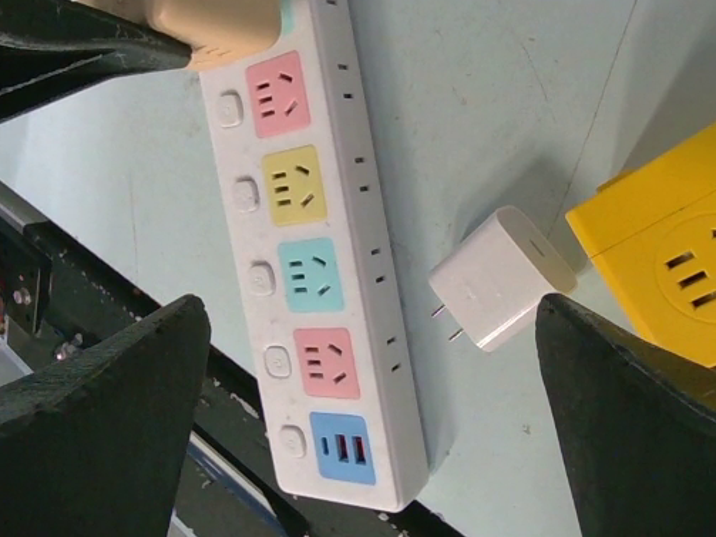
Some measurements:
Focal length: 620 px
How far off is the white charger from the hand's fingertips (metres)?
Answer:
0.099 m
